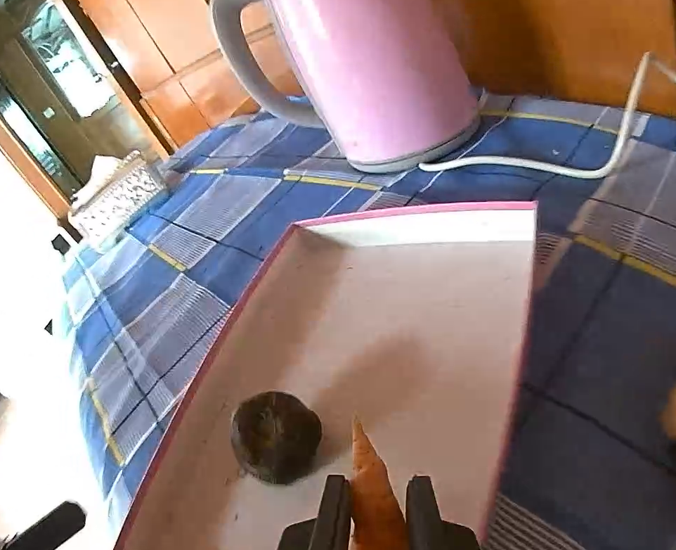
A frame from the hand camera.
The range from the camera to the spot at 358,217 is 31 cm.
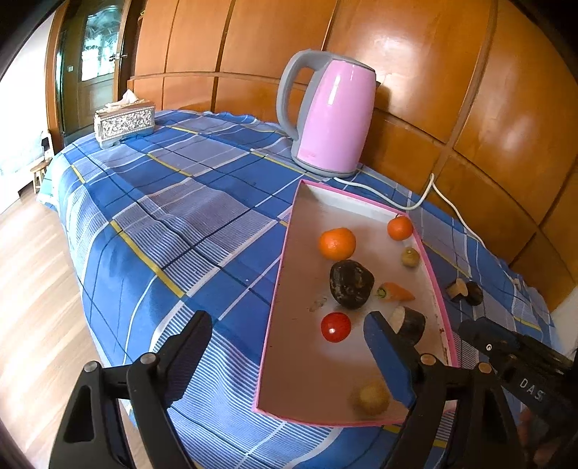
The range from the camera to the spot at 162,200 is 27 cm.
